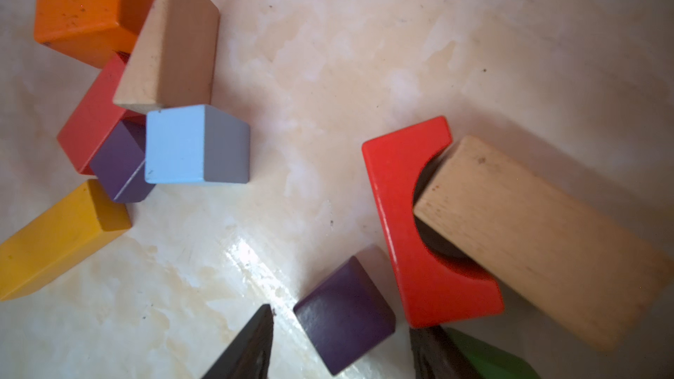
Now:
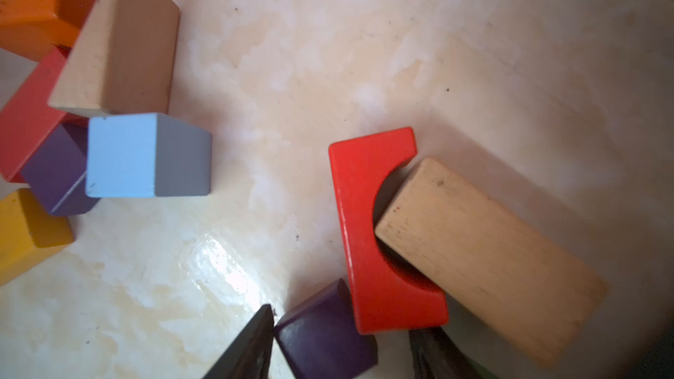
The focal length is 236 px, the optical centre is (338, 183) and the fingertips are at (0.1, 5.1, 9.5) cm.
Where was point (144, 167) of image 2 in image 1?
[195, 154]
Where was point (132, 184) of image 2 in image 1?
[184, 169]
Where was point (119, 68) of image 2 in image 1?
[171, 66]
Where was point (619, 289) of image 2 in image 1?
out of view
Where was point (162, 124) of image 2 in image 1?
[209, 114]
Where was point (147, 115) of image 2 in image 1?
[196, 106]
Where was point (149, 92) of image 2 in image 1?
[194, 89]
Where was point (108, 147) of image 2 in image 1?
[164, 137]
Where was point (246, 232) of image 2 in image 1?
[283, 218]
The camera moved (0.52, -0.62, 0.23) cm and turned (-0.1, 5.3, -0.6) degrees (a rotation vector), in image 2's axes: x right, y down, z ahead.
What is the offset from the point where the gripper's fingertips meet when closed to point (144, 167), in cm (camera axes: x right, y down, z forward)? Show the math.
Same point in image 1: (195, 154)
Lens distortion: small
Without the rotation = (195, 154) rotated by (0.1, -5.3, 0.6) degrees = (164, 150)
Disparity in x = 164 − 144 = 20 px
Pixels from centre = 164 − 338 = -174 px
Depth = (focal length × move right − pixels from centre × move ahead) ÷ disparity = (236 × 0.52 − (-174) × 0.23) ÷ 20 = (122.72 − (-40.02)) ÷ 20 = 162.74 ÷ 20 = 8.1 cm
Right of the camera = (x − centre x) × depth ÷ focal length = (144 − 338) × 8.1 ÷ 236 = -6.7 cm
Down from the camera = (y − centre y) × depth ÷ focal length = (167 − 183) × 8.1 ÷ 236 = -0.5 cm
Offset = (right, down, depth) − fingertips = (-6.7, -0.5, 8.1) − (0.1, 5.1, 9.5) = (-6.8, -5.6, -1.4) cm
Between the fingers? no
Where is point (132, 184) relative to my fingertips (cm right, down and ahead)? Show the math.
Same point in image 1: (184, 169)
Lens distortion: small
Without the rotation = (184, 169) rotated by (0.1, -5.3, 0.6) degrees = (151, 166)
Disparity in x = 151 − 132 = 19 px
Pixels from centre = 151 − 338 = -187 px
Depth = (focal length × move right − pixels from centre × move ahead) ÷ disparity = (236 × 0.52 − (-187) × 0.23) ÷ 19 = (122.72 − (-43.01)) ÷ 19 = 165.73 ÷ 19 = 8.7 cm
Right of the camera = (x − centre x) × depth ÷ focal length = (132 − 338) × 8.7 ÷ 236 = -7.6 cm
Down from the camera = (y − centre y) × depth ÷ focal length = (184 − 183) × 8.7 ÷ 236 = 0.0 cm
Offset = (right, down, depth) − fingertips = (-7.6, 0.0, 8.7) − (0.1, 5.1, 9.5) = (-7.7, -5.1, -0.8) cm
Between the fingers? no
